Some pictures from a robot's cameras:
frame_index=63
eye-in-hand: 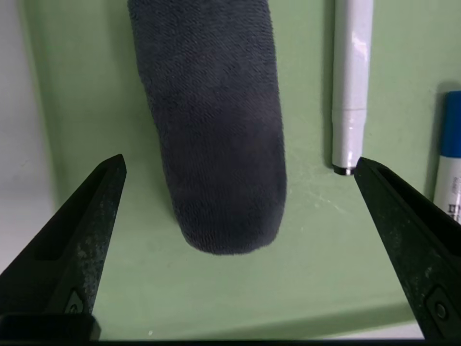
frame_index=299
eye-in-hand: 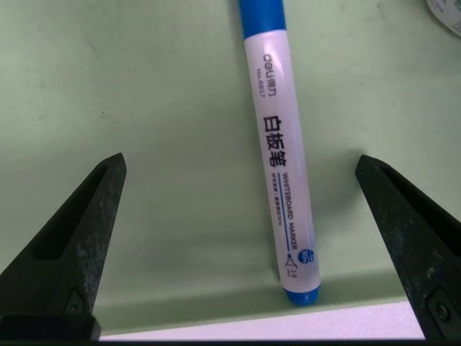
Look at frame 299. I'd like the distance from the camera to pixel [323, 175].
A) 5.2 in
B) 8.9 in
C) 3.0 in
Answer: A
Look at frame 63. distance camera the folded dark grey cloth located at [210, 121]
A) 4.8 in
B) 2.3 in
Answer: A
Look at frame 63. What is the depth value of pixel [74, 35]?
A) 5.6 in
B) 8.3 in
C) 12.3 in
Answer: A
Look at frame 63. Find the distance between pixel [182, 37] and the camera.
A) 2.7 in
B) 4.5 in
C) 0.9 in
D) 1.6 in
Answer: B
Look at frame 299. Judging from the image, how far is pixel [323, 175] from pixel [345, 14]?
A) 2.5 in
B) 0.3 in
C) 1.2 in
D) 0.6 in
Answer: A
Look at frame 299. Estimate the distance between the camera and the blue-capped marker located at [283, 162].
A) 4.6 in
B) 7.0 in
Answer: A
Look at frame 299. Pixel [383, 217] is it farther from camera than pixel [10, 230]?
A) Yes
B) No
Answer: B
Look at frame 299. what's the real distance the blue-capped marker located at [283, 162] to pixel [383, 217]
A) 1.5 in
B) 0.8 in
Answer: A
